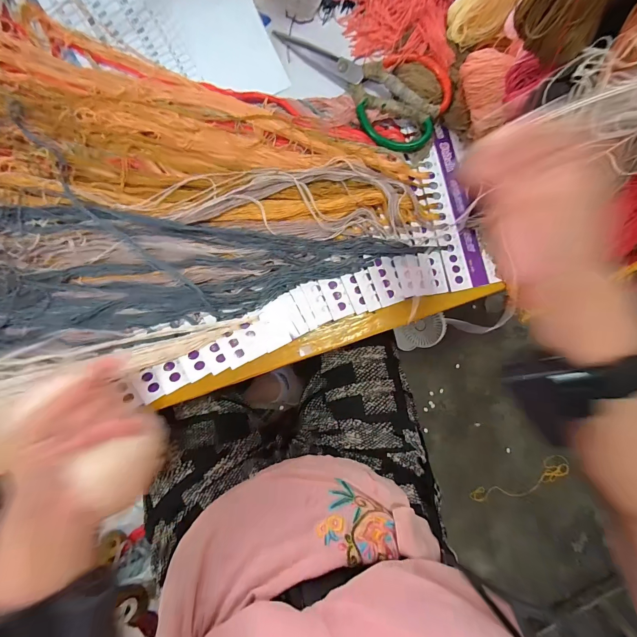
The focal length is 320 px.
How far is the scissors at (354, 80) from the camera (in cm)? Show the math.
Edges: (281, 42), (445, 71)
Physical size across the line of sight: about 19.4 cm
Apparent size = sqrt((445 - 281)^2 + (71 - 42)^2) = 167 px
Depth = focal length * physical size / apparent size = 320 * 19.4 / 167 = 37.2 cm
